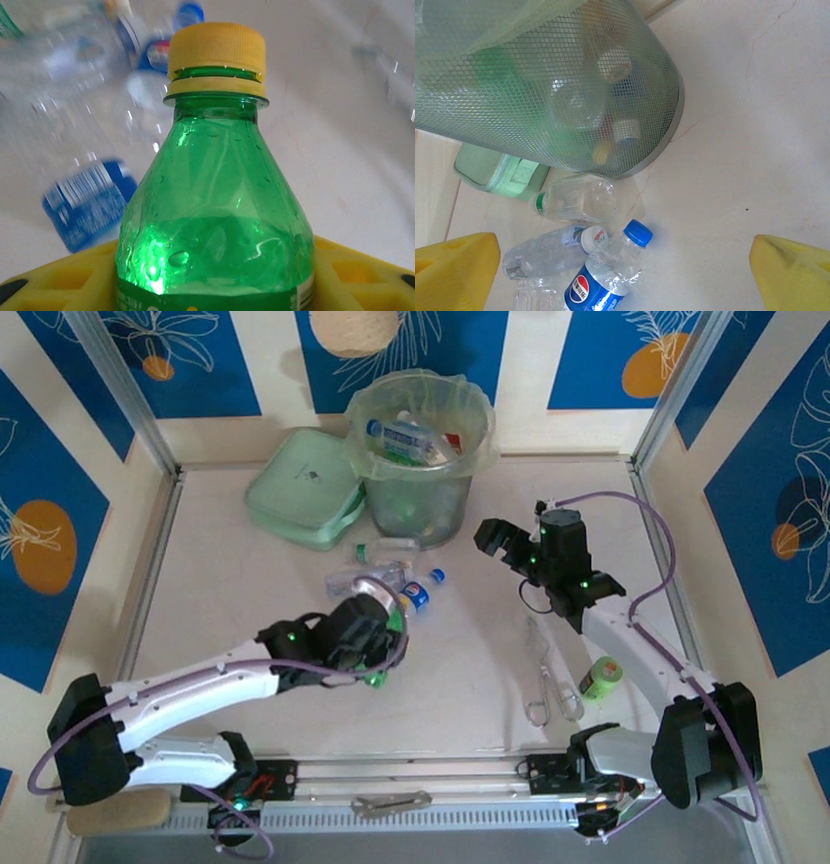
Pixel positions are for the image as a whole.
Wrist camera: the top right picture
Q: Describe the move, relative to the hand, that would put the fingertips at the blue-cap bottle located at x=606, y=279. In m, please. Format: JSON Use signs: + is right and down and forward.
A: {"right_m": -0.017, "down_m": 0.157, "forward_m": 0.105}
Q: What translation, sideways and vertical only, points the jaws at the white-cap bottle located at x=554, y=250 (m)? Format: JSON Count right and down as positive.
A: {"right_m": -0.087, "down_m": 0.179}
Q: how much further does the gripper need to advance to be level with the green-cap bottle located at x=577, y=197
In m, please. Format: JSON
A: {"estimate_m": 0.187}
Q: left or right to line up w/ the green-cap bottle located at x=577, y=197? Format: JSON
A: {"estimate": "left"}
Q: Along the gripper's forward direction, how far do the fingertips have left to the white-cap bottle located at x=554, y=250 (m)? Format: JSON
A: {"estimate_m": 0.164}
